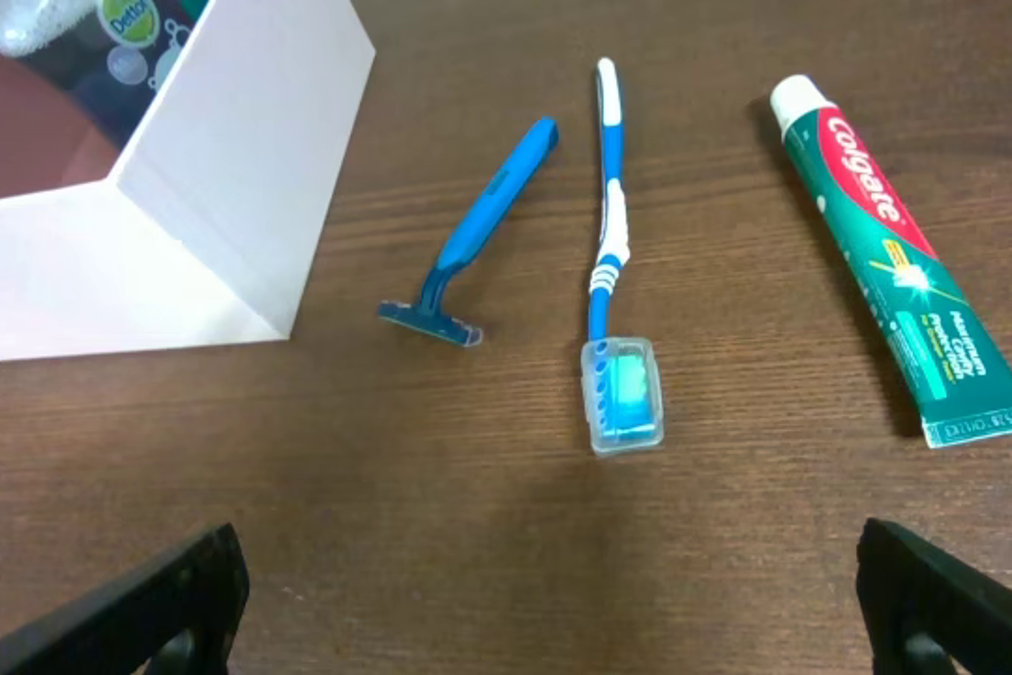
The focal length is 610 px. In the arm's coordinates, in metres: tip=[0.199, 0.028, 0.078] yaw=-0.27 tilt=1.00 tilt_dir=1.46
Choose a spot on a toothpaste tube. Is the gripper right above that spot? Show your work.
Toothpaste tube: pixel (898, 254)
Spot straight below the gripper: (610, 623)
Error right in the image ≈ 0.098 m
Error up in the image ≈ 0.100 m
Image right, in the arm's axes = (cos(yaw), sin(yaw)) = (cos(-0.27), sin(-0.27)) = (0.964, -0.267)
Image up, in the arm's axes = (-sin(yaw), cos(yaw)) = (0.267, 0.964)
Move = error right × image right + error up × image up = 0.098 × (0.964, -0.267) + 0.100 × (0.267, 0.964) = (0.121, 0.070) m
New position = tip + move = (0.199, 0.028) + (0.121, 0.070) = (0.320, 0.098) m
Distance to move = √(0.121² + 0.070²) = 0.140 m
Lined up (within 0.02 m)? 0.140 ≥ 0.02, so no
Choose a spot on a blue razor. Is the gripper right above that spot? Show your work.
Blue razor: pixel (476, 237)
Spot straight below the gripper: (610, 623)
Error right in the image ≈ -0.041 m
Error up in the image ≈ 0.135 m
Image right, in the arm's axes = (cos(yaw), sin(yaw)) = (cos(-0.27), sin(-0.27)) = (0.964, -0.267)
Image up, in the arm's axes = (-sin(yaw), cos(yaw)) = (0.267, 0.964)
Move = error right × image right + error up × image up = -0.041 × (0.964, -0.267) + 0.135 × (0.267, 0.964) = (-0.003, 0.141) m
New position = tip + move = (0.199, 0.028) + (-0.003, 0.141) = (0.196, 0.169) m
Distance to move = √((-0.003)² + 0.141²) = 0.141 m
Lined up (within 0.02 m)? 0.141 ≥ 0.02, so no
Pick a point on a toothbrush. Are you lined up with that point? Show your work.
Toothbrush: pixel (610, 263)
Spot straight below the gripper: (610, 623)
Error right in the image ≈ 0.008 m
Error up in the image ≈ 0.116 m
Image right, in the arm's axes = (cos(yaw), sin(yaw)) = (cos(-0.27), sin(-0.27)) = (0.964, -0.267)
Image up, in the arm's axes = (-sin(yaw), cos(yaw)) = (0.267, 0.964)
Move = error right × image right + error up × image up = 0.008 × (0.964, -0.267) + 0.116 × (0.267, 0.964) = (0.039, 0.110) m
New position = tip + move = (0.199, 0.028) + (0.039, 0.110) = (0.238, 0.138) m
Distance to move = √(0.039² + 0.110²) = 0.117 m
Lined up (within 0.02 m)? 0.117 ≥ 0.02, so no
